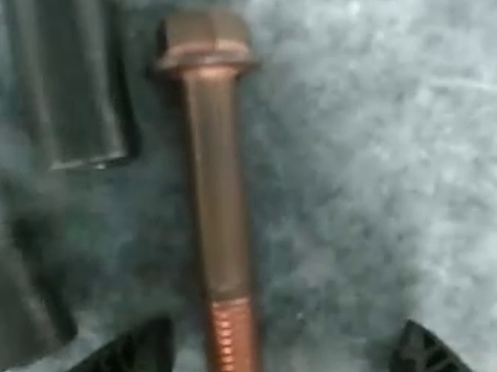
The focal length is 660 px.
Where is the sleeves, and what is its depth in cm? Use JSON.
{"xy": [66, 53], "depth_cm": 10.5}
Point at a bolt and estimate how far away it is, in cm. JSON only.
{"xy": [218, 230], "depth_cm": 11.0}
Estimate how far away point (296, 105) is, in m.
0.119
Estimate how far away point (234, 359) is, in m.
0.112
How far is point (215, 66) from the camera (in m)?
0.109
